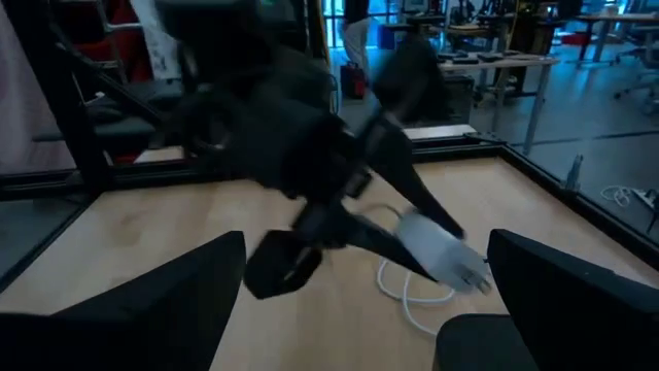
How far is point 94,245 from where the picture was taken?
45.0 cm

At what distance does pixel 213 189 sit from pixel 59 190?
26.6 centimetres

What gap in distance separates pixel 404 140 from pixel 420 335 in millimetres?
196

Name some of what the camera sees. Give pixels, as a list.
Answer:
- cable [404,296]

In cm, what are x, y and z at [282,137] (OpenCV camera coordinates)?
(-2.5, -2.6, 17.2)

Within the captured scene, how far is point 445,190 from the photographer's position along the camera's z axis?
538 mm

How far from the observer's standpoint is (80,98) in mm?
513

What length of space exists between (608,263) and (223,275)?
45.4cm

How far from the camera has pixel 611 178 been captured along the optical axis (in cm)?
241.0

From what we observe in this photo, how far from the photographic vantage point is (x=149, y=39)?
189.1 centimetres

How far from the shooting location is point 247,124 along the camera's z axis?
0.574 ft

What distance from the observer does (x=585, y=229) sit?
1.423 feet

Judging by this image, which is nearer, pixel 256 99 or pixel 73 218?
pixel 256 99

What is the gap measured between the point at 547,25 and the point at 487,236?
4065 mm

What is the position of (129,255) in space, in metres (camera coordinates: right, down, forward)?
(-0.265, 0.088, 0.429)

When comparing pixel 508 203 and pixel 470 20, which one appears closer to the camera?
pixel 508 203

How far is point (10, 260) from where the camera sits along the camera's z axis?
427mm

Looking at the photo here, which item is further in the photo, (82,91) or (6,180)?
(6,180)
